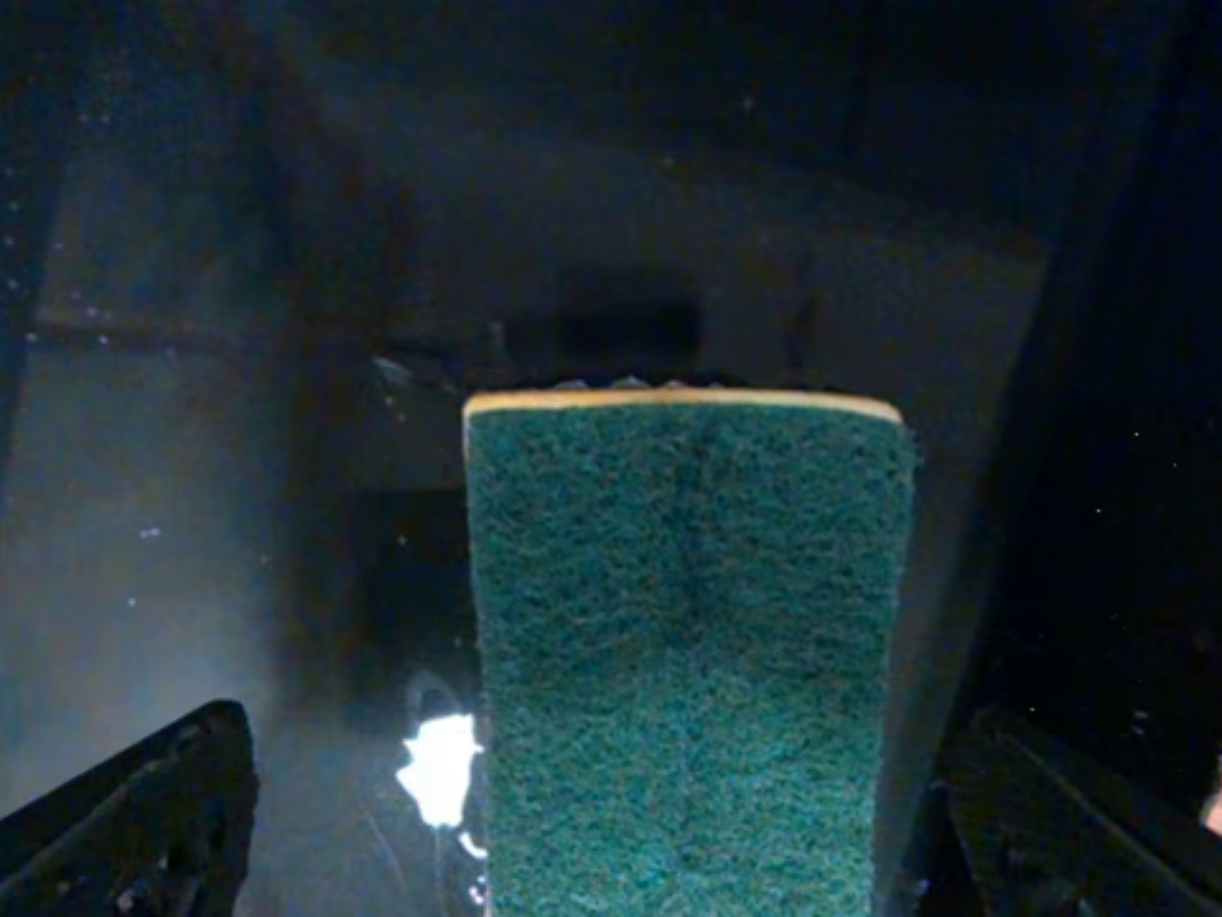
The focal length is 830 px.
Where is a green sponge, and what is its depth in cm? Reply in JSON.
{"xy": [688, 640], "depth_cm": 9.9}
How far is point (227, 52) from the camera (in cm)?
11.9
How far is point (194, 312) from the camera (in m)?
0.12
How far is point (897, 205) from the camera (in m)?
0.12
